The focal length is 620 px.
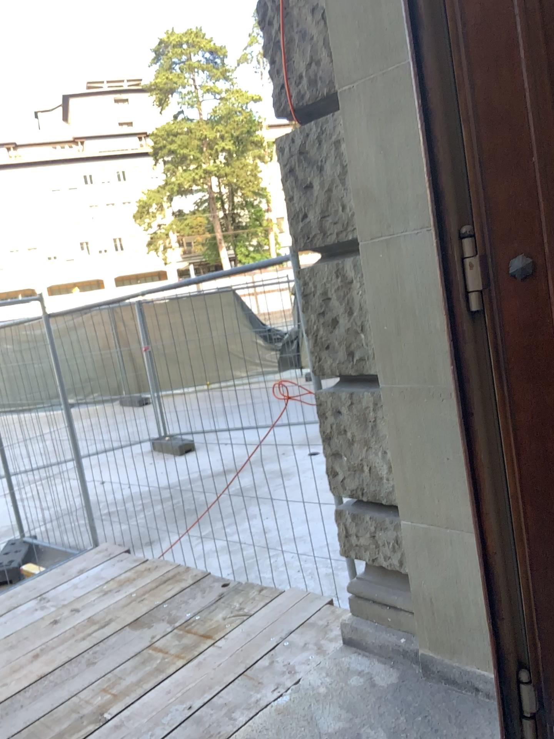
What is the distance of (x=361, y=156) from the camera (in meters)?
2.11

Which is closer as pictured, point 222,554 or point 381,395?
point 381,395

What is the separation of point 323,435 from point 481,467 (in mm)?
873

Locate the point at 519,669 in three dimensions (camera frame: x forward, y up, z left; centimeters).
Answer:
(185, -93, -73)

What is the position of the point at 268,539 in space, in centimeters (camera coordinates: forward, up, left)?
(464, -134, 6)

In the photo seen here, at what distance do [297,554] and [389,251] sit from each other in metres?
2.80

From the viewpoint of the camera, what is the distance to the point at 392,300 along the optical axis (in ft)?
6.95

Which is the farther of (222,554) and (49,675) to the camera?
(222,554)

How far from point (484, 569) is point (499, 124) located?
136 cm

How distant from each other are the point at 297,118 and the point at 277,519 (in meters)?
3.47

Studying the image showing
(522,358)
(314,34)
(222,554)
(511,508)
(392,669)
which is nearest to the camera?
(522,358)

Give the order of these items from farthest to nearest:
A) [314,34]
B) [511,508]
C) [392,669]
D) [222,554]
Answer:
1. [222,554]
2. [392,669]
3. [314,34]
4. [511,508]

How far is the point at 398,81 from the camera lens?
6.26 feet

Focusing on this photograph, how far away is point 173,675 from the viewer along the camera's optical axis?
262cm

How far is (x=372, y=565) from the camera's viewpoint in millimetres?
2523

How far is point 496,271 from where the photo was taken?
65.7 inches

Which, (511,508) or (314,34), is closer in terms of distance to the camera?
(511,508)

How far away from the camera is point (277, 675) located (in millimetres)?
2498

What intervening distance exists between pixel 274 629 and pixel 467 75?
2.40m

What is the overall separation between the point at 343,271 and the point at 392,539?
41.8 inches

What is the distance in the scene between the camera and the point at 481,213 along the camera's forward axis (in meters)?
1.66

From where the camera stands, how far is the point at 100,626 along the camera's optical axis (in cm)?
316

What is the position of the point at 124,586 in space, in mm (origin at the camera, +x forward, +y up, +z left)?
(3586, -1304, 881)
